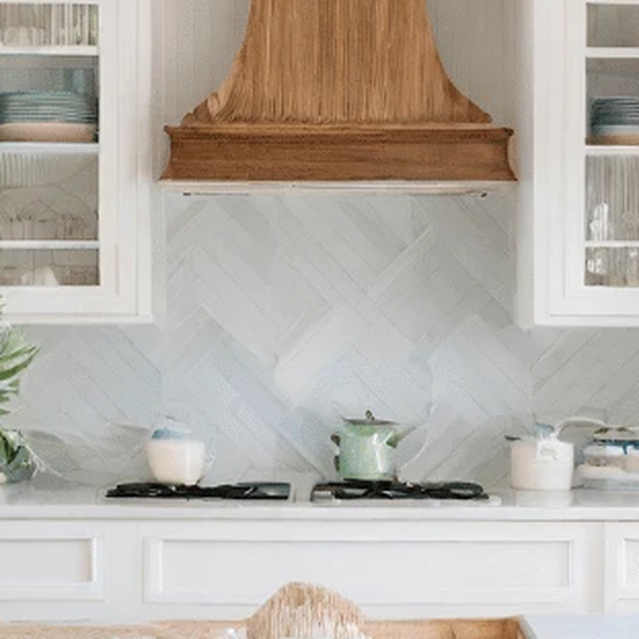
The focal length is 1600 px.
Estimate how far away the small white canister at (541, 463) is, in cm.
408.6
